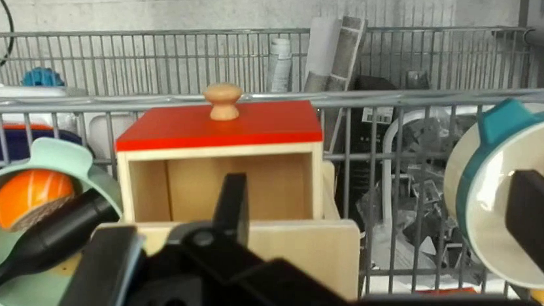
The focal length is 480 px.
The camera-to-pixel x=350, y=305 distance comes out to 8.7 centimetres.
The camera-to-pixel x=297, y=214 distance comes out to 31.6 centimetres.
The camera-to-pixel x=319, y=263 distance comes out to 27.1 centimetres.
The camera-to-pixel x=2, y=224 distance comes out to 34.3 centimetres.
